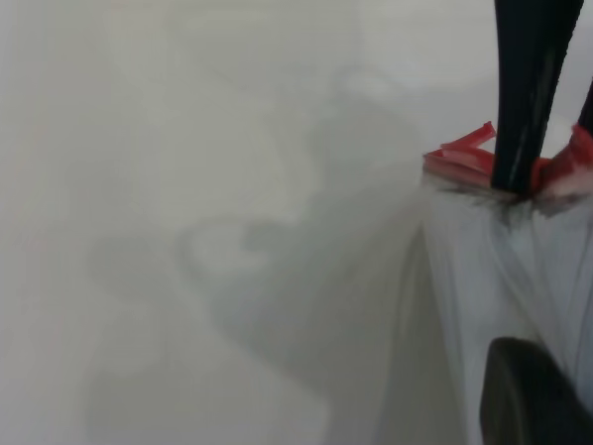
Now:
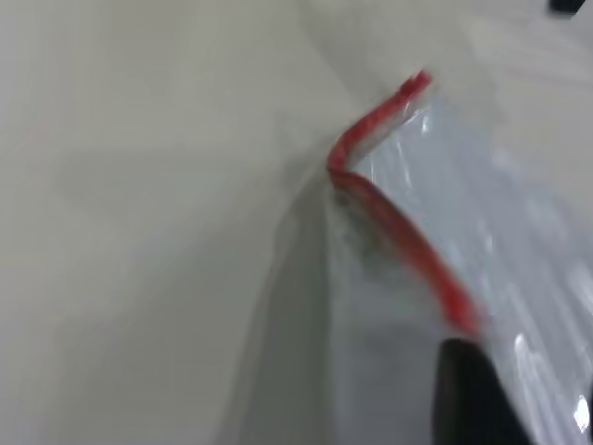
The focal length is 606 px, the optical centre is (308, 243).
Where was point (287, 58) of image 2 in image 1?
[236, 196]
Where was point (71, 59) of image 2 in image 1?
[10, 264]
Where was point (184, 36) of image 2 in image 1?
[124, 203]
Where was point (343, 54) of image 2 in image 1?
[294, 173]
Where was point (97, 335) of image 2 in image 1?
out of view
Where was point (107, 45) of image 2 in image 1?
[45, 237]
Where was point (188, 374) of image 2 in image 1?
out of view
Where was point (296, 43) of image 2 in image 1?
[242, 176]
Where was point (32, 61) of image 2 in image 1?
out of view
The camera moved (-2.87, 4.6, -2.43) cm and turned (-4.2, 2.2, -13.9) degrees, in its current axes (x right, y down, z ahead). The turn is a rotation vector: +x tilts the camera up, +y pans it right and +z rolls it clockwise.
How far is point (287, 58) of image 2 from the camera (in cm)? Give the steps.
In image 1: (236, 196)
Lens distortion: small
Corrected for the turn = (236, 196) rotated by (4.2, -2.2, 13.9) degrees = (231, 132)
Disparity in y = 132 - 58 = 74 px
Pixels from centre = 132 - 243 = -111 px
Depth = (focal length * move down - pixels from centre * move ahead) / disparity = (606 * 4.6 - (-111) * (-2.43)) / 74 = (2787.6 - 269.73) / 74 = 2517.87 / 74 = 34.0 cm
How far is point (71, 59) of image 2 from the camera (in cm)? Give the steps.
In image 1: (10, 264)
Lens distortion: small
Corrected for the turn = (10, 264) rotated by (4.2, -2.2, 13.9) degrees = (-11, 143)
Disparity in y = 143 - 59 = 84 px
Pixels from centre = 143 - 243 = -100 px
Depth = (focal length * move down - pixels from centre * move ahead) / disparity = (606 * 4.6 - (-100) * (-2.43)) / 84 = (2787.6 - 243) / 84 = 2544.6 / 84 = 30.3 cm
